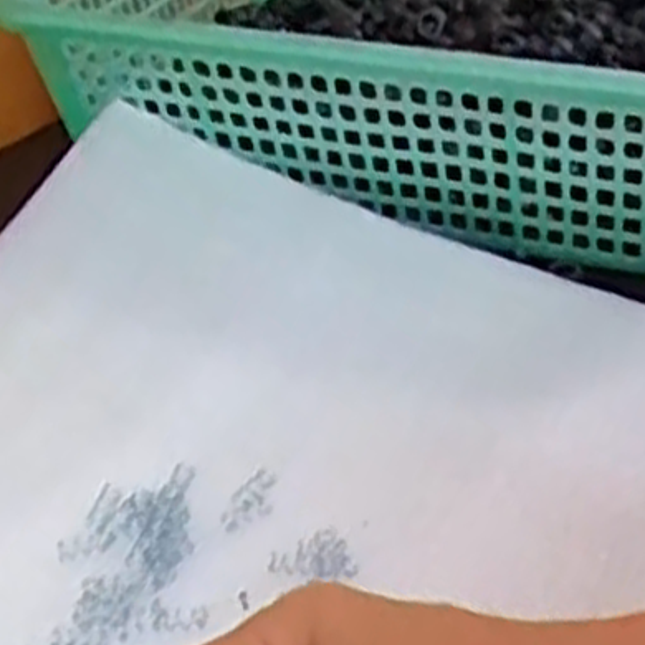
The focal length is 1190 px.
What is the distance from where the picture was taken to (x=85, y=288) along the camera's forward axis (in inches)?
19.46

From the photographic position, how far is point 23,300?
49.5 centimetres

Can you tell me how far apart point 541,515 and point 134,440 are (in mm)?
145

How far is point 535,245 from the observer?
509mm

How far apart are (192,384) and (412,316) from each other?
88mm

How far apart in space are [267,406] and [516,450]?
0.09 metres

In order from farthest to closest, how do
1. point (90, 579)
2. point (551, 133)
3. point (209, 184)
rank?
point (209, 184) > point (551, 133) > point (90, 579)

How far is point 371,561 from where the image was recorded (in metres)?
0.36

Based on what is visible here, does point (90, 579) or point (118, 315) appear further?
point (118, 315)

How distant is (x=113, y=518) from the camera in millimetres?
393

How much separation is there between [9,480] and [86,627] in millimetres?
84

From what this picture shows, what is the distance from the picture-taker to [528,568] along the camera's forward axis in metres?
0.36

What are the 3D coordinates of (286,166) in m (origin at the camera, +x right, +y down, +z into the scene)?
(-0.015, -0.069, 0.540)

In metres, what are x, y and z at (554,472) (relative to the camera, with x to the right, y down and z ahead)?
(0.078, 0.050, 0.394)

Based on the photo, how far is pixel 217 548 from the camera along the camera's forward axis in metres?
0.38

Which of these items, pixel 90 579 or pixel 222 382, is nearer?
pixel 90 579

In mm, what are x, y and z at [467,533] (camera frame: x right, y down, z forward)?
(46, 67, 375)

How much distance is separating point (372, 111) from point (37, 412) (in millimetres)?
179

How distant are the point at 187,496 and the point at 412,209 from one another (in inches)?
7.45

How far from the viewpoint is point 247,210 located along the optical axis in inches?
20.46

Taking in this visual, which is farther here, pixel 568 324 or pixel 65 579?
pixel 568 324

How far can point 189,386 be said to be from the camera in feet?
1.47

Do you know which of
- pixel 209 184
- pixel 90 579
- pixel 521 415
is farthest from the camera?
pixel 209 184
